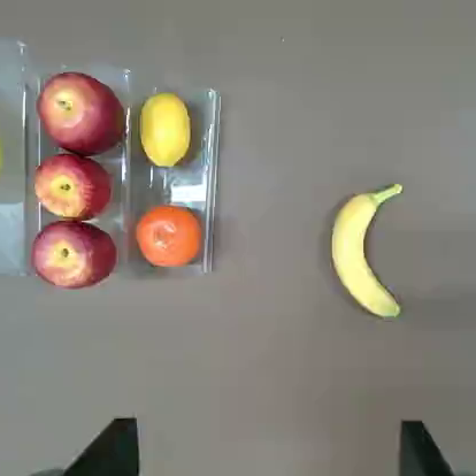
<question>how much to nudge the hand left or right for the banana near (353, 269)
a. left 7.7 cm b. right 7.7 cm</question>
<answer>b.</answer>
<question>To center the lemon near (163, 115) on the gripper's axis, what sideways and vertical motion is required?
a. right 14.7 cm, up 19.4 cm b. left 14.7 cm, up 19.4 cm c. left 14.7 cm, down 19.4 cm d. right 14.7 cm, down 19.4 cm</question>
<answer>b.</answer>
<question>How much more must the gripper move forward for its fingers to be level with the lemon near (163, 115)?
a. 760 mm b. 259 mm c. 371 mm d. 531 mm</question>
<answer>c.</answer>
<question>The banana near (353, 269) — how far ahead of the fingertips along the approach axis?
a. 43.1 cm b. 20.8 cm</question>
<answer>a.</answer>
